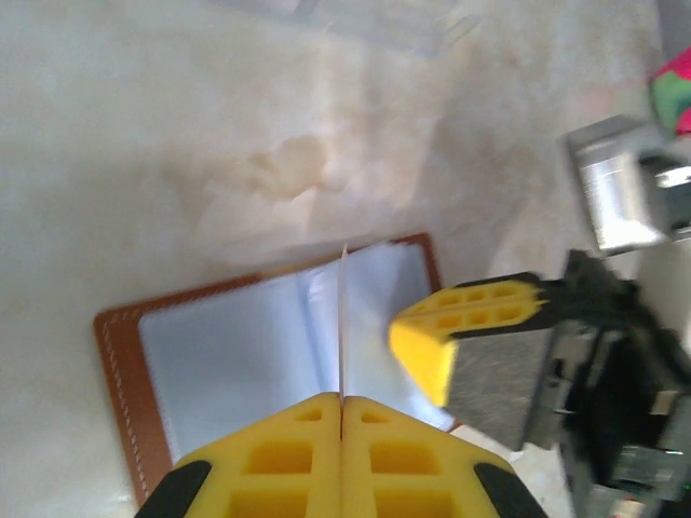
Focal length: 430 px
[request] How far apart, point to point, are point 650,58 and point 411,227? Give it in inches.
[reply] 19.3 in.
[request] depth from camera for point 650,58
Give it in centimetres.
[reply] 50.3 cm.
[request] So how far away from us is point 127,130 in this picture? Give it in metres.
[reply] 0.145 m.
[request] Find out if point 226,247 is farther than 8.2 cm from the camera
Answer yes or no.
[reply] Yes.
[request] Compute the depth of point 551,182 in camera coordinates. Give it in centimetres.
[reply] 32.1 cm.
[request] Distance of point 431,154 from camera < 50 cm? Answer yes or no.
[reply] Yes.
